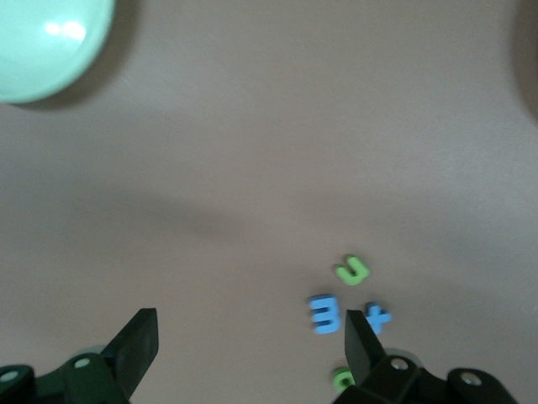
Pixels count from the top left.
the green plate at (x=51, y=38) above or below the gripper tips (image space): above
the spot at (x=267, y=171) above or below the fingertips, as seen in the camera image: above
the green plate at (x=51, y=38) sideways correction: left 0.179 meters
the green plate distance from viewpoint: 0.278 meters
